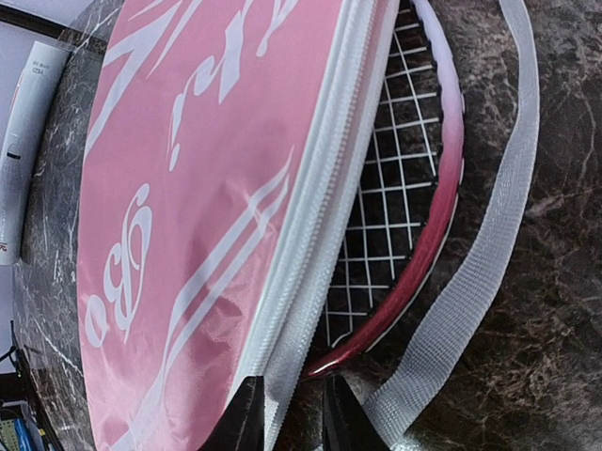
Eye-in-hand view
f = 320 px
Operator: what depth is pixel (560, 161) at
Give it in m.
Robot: 0.071 m
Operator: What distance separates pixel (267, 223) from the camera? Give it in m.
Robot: 0.094 m
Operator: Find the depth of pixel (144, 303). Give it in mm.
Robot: 137 mm
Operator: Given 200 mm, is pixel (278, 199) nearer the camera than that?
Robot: yes
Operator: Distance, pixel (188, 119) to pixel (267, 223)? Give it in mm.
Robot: 67 mm
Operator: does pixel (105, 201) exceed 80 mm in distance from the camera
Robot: yes
